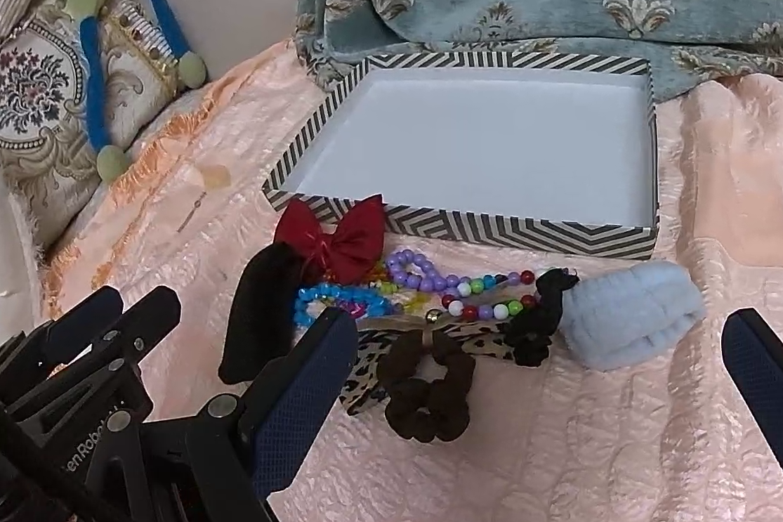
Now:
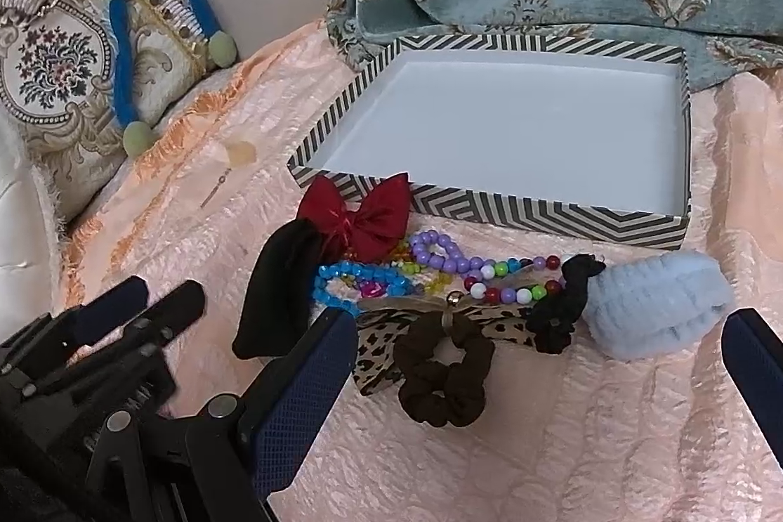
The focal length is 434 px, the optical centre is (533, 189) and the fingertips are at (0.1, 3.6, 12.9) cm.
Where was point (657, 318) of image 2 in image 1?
[630, 328]
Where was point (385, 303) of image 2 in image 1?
[366, 324]
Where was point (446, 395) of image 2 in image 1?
[431, 411]
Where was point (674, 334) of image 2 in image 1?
[649, 342]
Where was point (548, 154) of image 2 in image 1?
[517, 171]
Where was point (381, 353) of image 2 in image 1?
[365, 372]
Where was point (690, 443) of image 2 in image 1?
[671, 446]
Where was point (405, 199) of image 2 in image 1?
[380, 221]
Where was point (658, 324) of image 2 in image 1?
[631, 334]
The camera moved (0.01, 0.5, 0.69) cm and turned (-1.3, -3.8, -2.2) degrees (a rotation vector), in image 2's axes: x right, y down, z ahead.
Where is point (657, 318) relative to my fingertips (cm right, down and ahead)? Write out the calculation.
Match in image 1: (630, 328)
Lens distortion: small
Without the rotation = (630, 328) rotated by (1.3, 3.8, 2.2) degrees = (655, 324)
Parallax in y = 324 − 318 = 6 px, too small to triangulate
Depth by eye ≈ 21.1 cm
Right of the camera ≈ 6.4 cm
Down from the camera ≈ 6.7 cm
Offset = (right, down, depth) − fingertips = (6.4, 6.7, 21.1) − (0.1, 3.6, 12.9) = (6.3, 3.1, 8.2) cm
Between the fingers? no
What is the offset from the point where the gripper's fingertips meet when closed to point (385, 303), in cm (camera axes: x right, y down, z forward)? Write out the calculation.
Match in image 1: (366, 324)
Lens distortion: too large to triangulate
Depth by eye ≈ 25.2 cm
Right of the camera ≈ -9.2 cm
Down from the camera ≈ 7.1 cm
Offset = (right, down, depth) − fingertips = (-9.2, 7.1, 25.2) − (0.1, 3.6, 12.9) = (-9.3, 3.5, 12.3) cm
Between the fingers? no
